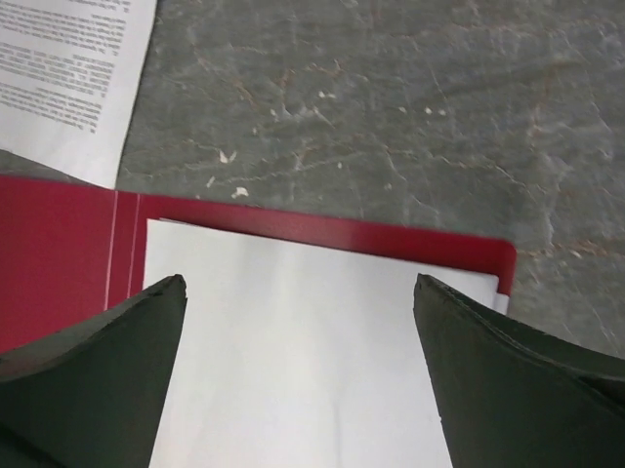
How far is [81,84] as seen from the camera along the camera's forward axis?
297 millimetres

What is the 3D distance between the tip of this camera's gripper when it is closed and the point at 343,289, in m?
0.09

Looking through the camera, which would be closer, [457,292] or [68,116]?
[457,292]

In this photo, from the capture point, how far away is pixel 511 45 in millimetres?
214

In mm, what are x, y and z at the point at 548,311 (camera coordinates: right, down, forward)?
(116, 38, 210)

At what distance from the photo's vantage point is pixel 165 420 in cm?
26.7

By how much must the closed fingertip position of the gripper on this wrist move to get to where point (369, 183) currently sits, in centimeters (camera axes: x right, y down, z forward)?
(3.7, -4.6, 8.7)

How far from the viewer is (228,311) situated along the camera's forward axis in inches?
10.15

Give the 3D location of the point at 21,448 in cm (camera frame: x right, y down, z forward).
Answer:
(-4.5, 3.3, 6.3)

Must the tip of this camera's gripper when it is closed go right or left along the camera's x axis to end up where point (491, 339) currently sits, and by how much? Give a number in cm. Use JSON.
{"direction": "right", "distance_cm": 4.3}

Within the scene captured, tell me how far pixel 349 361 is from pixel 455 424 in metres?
0.13

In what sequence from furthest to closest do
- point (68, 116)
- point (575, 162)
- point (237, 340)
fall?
point (68, 116), point (237, 340), point (575, 162)

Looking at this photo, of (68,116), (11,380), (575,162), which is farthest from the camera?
(68,116)

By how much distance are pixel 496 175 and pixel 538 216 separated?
29 millimetres

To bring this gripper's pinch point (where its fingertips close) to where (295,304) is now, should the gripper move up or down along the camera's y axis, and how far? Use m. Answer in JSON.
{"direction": "down", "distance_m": 0.024}

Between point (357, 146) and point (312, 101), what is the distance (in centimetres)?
3.8

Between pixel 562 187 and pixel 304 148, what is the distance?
5.34 inches

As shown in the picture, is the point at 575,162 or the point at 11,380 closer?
the point at 11,380

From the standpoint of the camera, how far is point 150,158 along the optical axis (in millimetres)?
280

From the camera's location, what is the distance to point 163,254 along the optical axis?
272 mm

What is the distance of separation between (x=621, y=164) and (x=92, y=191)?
31.6 cm

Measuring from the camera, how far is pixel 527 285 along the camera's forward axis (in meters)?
0.21

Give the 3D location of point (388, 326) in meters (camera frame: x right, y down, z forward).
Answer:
(0.041, 0.051, 0.232)

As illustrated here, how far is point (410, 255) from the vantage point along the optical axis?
23.0cm

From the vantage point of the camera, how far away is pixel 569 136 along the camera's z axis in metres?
0.21

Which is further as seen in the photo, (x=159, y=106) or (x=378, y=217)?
(x=159, y=106)
